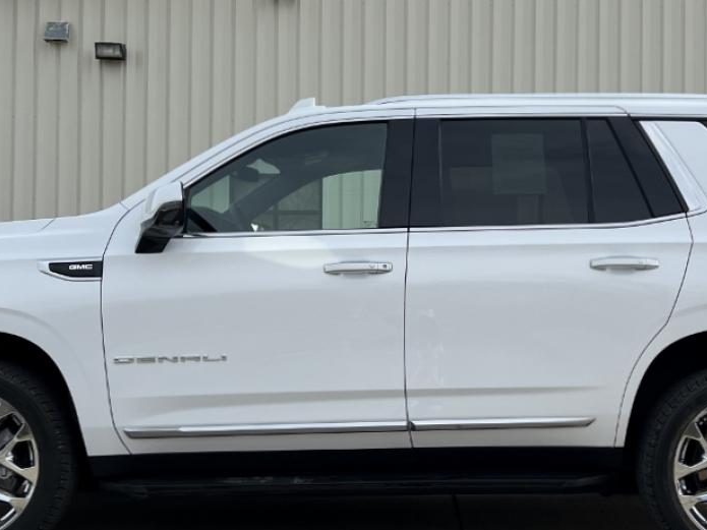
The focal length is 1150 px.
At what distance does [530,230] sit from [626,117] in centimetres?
70

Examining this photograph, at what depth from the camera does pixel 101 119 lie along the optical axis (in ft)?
46.5

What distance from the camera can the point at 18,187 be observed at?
1421 centimetres

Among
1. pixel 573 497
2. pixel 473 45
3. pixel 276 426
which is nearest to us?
pixel 276 426

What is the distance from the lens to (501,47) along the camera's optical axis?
14.0 metres

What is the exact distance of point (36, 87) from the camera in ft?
46.7

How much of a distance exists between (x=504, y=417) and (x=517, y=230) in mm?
767

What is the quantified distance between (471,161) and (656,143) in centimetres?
79

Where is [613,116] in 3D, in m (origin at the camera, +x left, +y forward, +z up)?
(-1.12, 4.90, 0.64)

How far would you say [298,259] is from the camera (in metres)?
4.66

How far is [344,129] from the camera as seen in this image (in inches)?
196

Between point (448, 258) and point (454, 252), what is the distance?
0.12 ft

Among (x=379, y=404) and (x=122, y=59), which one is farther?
(x=122, y=59)

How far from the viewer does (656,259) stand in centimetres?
460

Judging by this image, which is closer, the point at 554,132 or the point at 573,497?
the point at 554,132

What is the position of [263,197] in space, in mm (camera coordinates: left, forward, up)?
(376, 4867, 284)

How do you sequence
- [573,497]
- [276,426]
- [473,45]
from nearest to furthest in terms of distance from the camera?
[276,426], [573,497], [473,45]

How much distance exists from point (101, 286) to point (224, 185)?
0.66 metres

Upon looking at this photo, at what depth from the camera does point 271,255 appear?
4680 mm

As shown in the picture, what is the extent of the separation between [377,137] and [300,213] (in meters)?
0.48

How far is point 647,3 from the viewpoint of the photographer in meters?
14.0

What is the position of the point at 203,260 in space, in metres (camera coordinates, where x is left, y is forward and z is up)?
(0.61, 4.70, 0.02)

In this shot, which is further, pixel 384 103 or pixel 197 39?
pixel 197 39
